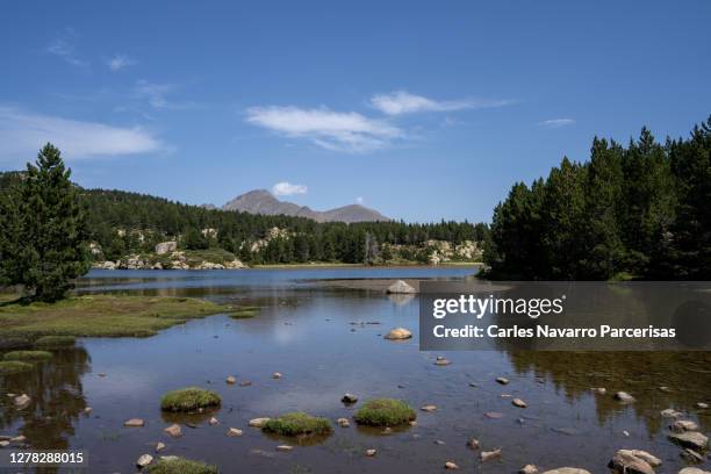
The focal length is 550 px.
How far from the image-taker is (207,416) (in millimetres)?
28109

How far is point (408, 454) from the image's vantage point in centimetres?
2227

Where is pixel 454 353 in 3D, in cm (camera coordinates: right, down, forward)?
(821, 965, 4538)

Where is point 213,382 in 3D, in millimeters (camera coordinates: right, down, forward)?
(-9166, 9390, 35375)

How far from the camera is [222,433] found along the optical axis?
82.6 feet

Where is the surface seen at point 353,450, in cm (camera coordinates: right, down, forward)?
(-7, 888, 2288)

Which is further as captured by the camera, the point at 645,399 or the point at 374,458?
the point at 645,399

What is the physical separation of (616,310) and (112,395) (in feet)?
201

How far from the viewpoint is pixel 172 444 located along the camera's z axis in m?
23.8

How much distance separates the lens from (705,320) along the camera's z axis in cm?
5978

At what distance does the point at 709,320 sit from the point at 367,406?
4906cm

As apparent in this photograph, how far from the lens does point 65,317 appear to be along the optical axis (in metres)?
66.9

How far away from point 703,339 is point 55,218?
3061 inches

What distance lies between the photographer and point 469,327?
203 feet

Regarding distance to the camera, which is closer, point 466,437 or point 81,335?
point 466,437

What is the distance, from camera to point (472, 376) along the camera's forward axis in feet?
119

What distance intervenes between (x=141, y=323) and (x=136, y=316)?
23.9 feet

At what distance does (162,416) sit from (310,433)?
8437 millimetres

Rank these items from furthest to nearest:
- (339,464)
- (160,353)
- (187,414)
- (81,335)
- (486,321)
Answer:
(486,321)
(81,335)
(160,353)
(187,414)
(339,464)

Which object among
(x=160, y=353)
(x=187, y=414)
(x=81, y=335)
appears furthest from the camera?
(x=81, y=335)

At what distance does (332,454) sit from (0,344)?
41761mm

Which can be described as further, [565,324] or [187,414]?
[565,324]

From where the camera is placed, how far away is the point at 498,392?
3222 centimetres
